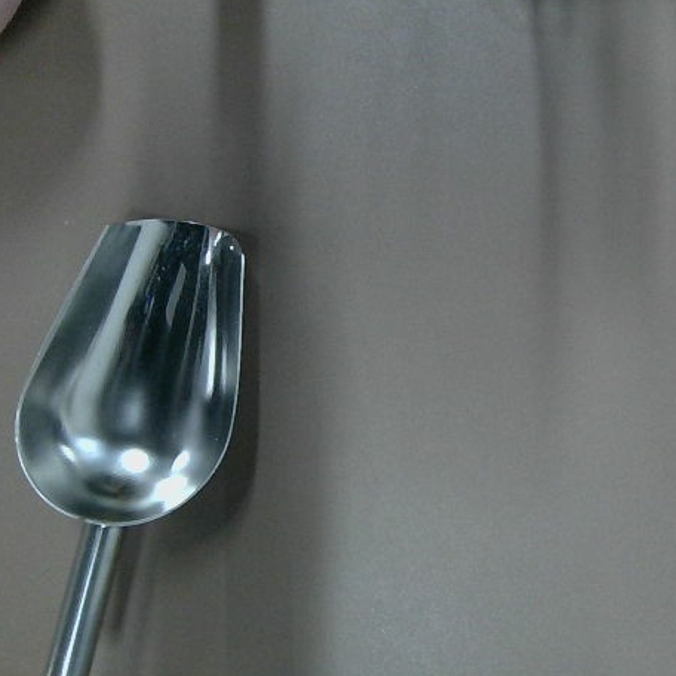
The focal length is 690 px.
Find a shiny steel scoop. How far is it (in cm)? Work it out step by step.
Position in the image: (132, 368)
Opposite edges: (17, 407), (199, 491)
Span in pixels = √((199 - 17)² + (491 - 407)²) = 200 px
Physical span ≈ 7.9 cm
Distance from the camera = focal length · physical span / span in pixels = 690 · 7.9 / 200 = 27.3 cm
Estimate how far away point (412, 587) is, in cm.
30.6
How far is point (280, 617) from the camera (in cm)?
30.5
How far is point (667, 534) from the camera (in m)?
0.31
